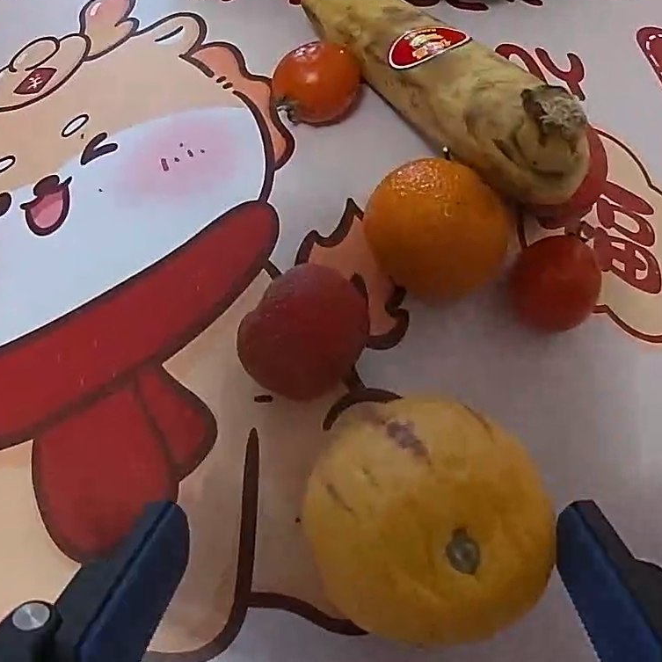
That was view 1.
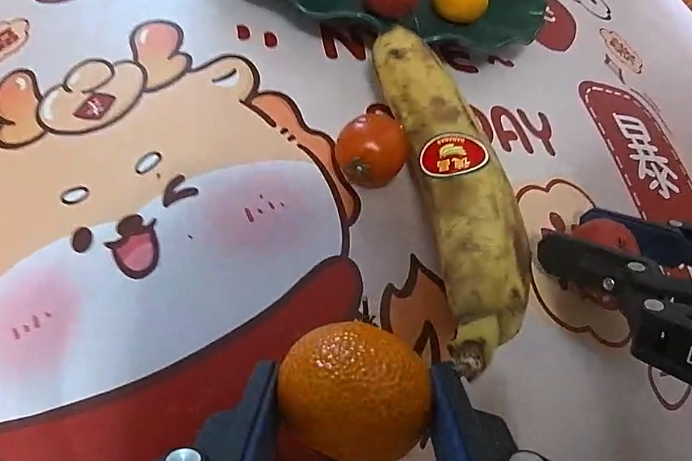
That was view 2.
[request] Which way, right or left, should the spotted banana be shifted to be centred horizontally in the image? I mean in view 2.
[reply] left
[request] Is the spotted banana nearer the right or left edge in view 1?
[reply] right
